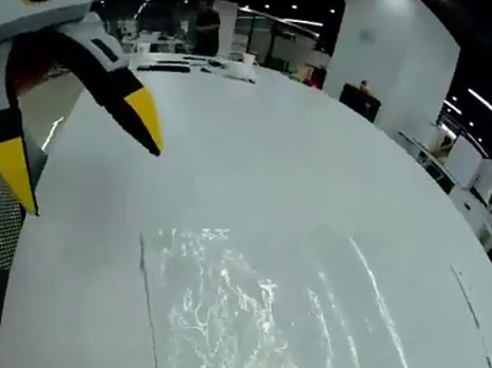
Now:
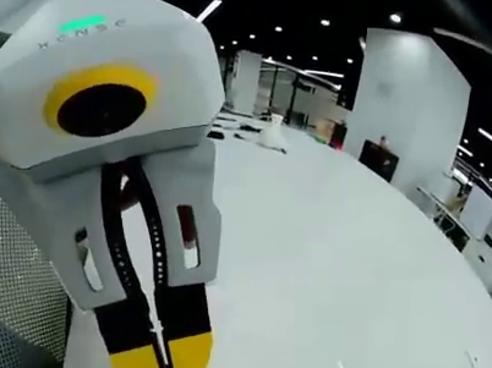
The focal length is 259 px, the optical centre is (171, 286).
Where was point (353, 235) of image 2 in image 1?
[320, 145]
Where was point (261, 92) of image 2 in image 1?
[237, 39]
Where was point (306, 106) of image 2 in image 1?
[286, 54]
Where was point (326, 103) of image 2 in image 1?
[306, 50]
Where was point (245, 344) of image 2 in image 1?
[200, 211]
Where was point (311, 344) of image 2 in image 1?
[272, 216]
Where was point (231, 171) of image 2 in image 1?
[195, 94]
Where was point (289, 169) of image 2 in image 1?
[260, 98]
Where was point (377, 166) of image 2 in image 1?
[358, 108]
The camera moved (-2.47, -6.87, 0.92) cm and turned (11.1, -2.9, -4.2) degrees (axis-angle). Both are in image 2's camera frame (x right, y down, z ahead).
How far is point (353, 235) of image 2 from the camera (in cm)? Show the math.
Same point in image 1: (320, 145)
Lens distortion: too large to triangulate
Depth by eye: about 37.5 cm
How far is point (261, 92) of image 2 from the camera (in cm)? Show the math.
Same point in image 1: (237, 39)
Lens distortion: too large to triangulate
Depth by eye: about 368.6 cm
